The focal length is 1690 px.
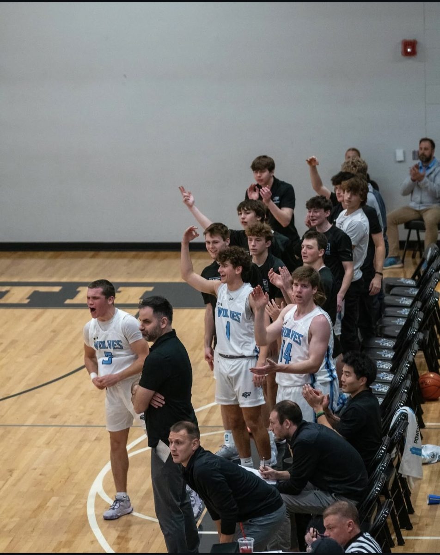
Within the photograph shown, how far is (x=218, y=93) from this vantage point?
2520 centimetres

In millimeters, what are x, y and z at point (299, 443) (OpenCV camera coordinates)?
(444, 925, 9423)

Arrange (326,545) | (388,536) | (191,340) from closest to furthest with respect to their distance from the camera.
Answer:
(326,545)
(388,536)
(191,340)

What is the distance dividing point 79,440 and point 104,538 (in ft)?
10.1

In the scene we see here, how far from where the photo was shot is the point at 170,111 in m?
25.5

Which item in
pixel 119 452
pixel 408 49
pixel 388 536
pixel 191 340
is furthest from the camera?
pixel 408 49

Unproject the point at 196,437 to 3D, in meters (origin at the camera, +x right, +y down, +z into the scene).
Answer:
(-0.12, 0.85, 9.01)

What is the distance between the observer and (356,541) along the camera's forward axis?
819cm

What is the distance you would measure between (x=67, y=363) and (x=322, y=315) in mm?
7081

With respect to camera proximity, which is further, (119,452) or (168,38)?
(168,38)

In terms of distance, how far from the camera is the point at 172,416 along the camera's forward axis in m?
10.2

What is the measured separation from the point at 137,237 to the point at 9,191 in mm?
2148

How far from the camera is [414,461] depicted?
11.0 m

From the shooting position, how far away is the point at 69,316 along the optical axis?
68.0 ft

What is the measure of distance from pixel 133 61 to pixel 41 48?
1429 mm

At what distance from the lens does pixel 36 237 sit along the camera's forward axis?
26692mm

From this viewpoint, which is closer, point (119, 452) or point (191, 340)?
point (119, 452)

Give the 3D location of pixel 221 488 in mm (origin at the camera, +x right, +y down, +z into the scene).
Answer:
(6, 1083, 8710)

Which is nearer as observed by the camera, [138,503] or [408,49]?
[138,503]

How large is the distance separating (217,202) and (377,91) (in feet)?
10.0

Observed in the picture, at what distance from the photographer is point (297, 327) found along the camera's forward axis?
36.5 feet

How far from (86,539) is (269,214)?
222 inches

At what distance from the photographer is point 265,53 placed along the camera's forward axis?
24.8 metres
